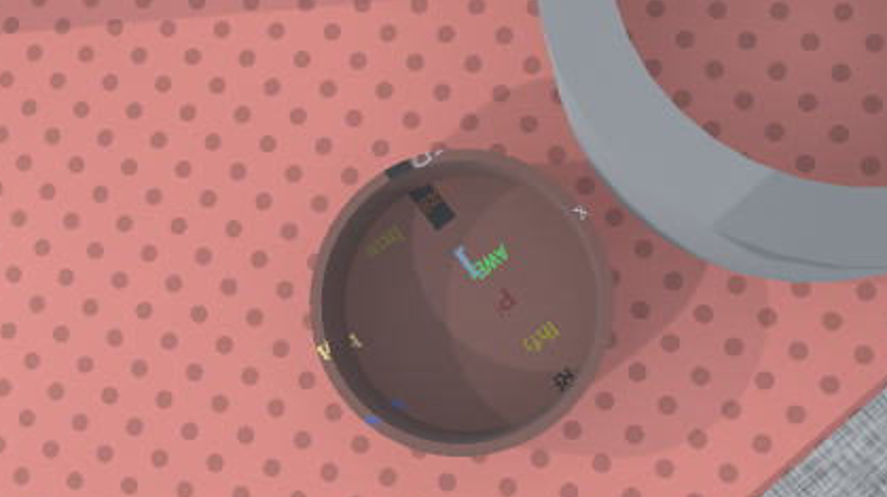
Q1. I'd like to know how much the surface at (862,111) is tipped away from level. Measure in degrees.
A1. 0

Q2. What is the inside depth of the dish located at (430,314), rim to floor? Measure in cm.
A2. 1.2

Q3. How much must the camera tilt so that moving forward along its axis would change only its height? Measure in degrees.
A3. 11

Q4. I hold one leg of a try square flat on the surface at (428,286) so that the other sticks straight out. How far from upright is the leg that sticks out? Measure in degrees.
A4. 0

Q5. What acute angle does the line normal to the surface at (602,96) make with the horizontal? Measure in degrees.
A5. 90

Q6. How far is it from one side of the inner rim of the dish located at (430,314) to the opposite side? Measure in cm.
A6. 5.1

